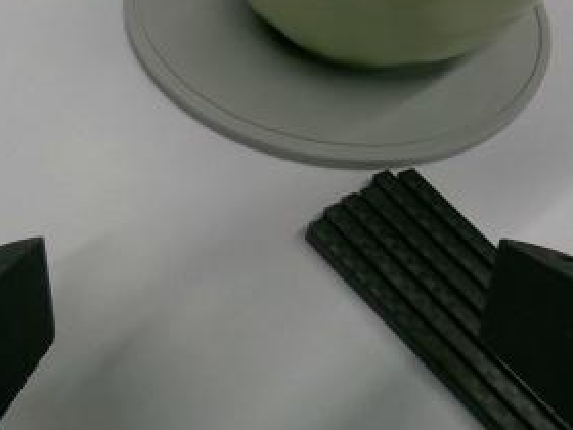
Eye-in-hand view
Q: What's the depth of the saucer at pixel (224,70) in this frame? Tell me briefly.
A: It's roughly 14.9 centimetres from the lens.
Q: What's the camera depth reading for the spot at (406,156)? Tell me briefly.
A: Depth: 14.2 centimetres.
Q: whether the spot at (43,314) is farther from the viewer than the spot at (526,195)
Return a boolean.
A: False
Q: Compute the norm of the vector from the spot at (406,156) to the saucer at pixel (224,70). Tell me briefly.
A: Estimated: 6.5 centimetres.
Q: Could you estimate how far the spot at (547,259) is from the camera? Tell me briefly.
A: 8.1 centimetres or so.
Q: Judging from the image, how far is the spot at (434,355) from the spot at (526,195)? Tell me briefly.
A: About 6.3 centimetres apart.
Q: I want to know how far the spot at (236,306) is from the camera. Tell me briefly.
A: Roughly 11.6 centimetres from the viewpoint.
